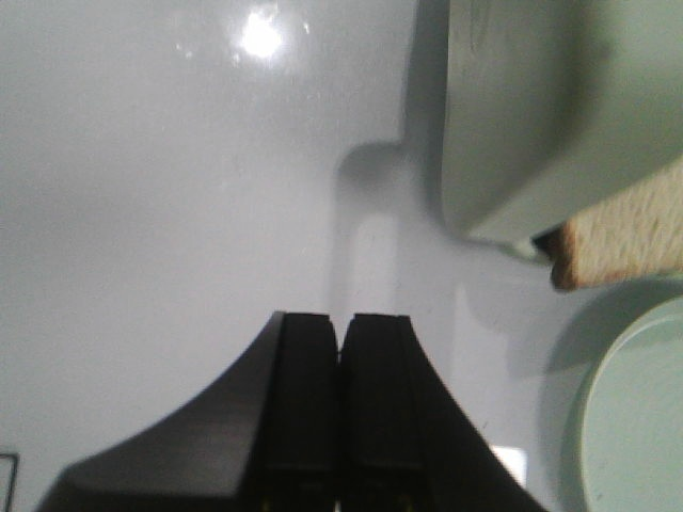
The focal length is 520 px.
> Tell which is farther away: the point at (271, 340) or the point at (317, 472). Answer in a sentence.
Depth comparison of the point at (271, 340) and the point at (317, 472): the farther is the point at (271, 340).
> Which lies at a shorter distance from the camera: the point at (520, 113) or the point at (29, 163)? Answer in a sentence.
Of the point at (29, 163) and the point at (520, 113), the one nearer the lens is the point at (520, 113).
> Is the camera more than 0.5 m away from the point at (125, 331)? True or false?
False
